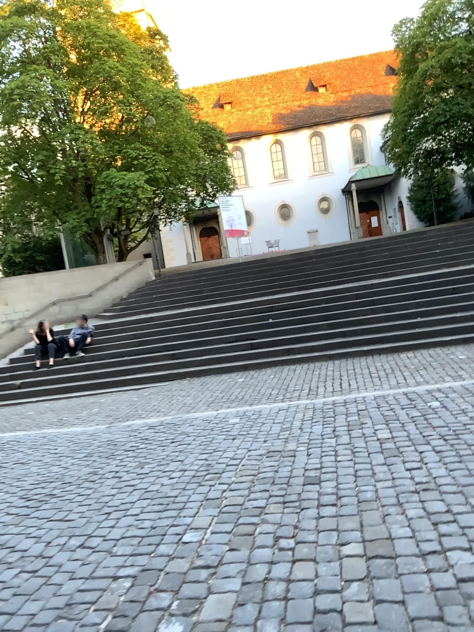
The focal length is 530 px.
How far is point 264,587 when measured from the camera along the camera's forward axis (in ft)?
8.18

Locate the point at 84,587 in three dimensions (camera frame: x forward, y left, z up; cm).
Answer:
(277, 80, -146)

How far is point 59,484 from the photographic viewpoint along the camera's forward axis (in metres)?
4.69

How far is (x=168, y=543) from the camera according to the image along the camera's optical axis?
3.12 metres

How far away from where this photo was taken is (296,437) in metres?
5.00

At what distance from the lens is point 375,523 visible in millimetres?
2959

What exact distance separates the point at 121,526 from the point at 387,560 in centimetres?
178

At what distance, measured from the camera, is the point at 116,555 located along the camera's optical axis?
3070mm

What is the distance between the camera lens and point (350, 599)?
2.28m

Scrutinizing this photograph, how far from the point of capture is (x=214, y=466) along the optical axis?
4469 millimetres

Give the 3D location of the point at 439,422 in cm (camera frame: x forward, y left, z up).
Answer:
(475, -183, -102)

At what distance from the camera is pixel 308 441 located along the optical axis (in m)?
4.77

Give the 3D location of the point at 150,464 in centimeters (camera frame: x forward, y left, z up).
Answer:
(483, 78, -142)

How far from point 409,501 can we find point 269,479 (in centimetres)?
112
